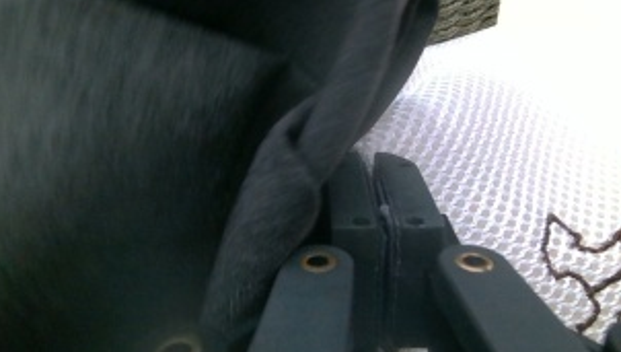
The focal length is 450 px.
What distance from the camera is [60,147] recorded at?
0.09 m

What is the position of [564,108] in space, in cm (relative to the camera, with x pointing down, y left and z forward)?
(-4.2, -15.7, 26.7)

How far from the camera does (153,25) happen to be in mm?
87

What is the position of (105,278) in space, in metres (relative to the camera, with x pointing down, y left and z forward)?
(0.021, 0.041, 0.092)

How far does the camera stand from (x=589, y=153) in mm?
240

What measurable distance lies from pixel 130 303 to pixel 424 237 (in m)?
0.06

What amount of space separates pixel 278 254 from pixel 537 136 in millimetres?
229

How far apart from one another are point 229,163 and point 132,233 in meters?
0.02

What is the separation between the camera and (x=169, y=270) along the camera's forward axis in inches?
3.82

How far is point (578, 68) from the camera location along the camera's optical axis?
292 mm

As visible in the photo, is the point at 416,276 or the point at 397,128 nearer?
the point at 416,276

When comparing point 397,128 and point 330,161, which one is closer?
point 330,161

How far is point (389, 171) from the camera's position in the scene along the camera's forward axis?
109 millimetres

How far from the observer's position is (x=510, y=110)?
0.27m

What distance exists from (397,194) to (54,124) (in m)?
0.07

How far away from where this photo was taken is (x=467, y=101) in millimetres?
282

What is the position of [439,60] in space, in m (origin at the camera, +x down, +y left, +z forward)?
(-0.083, -0.092, 0.314)

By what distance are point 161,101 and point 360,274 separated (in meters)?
0.05

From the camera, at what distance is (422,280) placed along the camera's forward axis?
0.262 feet

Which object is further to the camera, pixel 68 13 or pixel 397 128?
pixel 397 128

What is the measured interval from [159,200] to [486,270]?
0.208 feet
